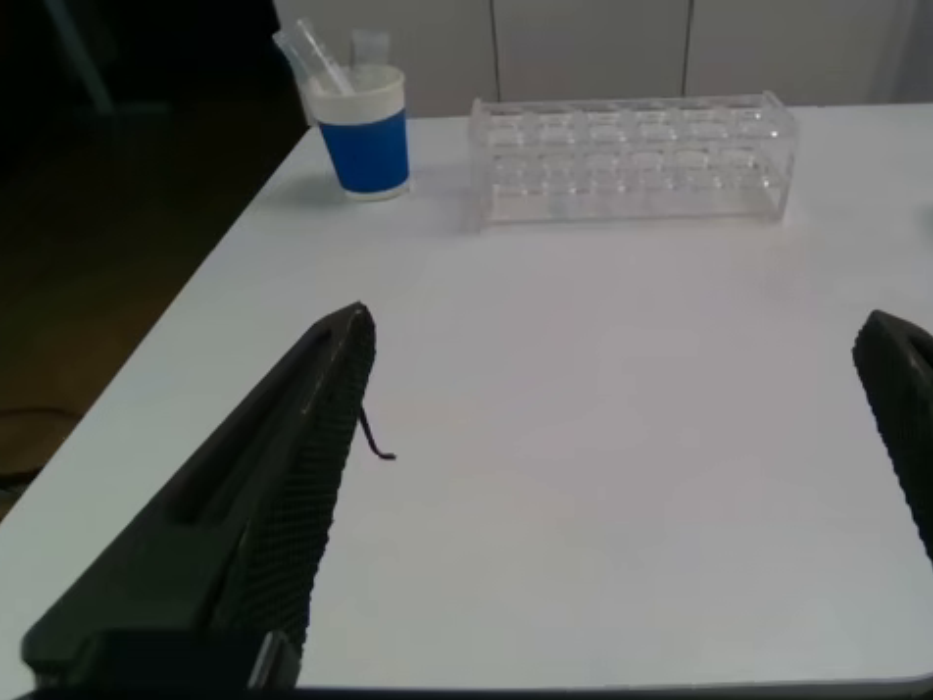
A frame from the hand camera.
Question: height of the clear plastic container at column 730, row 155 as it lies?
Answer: About 0.067 m.

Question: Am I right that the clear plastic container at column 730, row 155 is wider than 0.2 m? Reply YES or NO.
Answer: NO.

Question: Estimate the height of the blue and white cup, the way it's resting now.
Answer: About 0.089 m.

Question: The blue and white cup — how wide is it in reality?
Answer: About 0.063 m.

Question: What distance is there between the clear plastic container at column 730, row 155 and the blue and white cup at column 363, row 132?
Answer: About 0.280 m.

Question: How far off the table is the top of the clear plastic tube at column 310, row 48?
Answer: About 0.128 m.

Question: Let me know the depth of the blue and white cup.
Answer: About 0.489 m.

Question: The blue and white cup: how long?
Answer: About 0.103 m.

